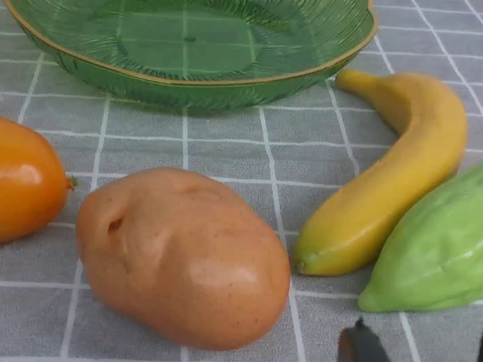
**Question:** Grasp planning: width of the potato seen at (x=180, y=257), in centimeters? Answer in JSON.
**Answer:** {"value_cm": 8.9}

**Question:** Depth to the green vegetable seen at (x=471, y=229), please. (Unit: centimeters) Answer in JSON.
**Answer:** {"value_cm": 25.9}

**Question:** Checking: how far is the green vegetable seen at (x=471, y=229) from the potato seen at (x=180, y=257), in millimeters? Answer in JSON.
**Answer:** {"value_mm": 127}

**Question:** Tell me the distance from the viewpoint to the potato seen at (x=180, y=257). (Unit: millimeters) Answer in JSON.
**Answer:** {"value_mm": 219}

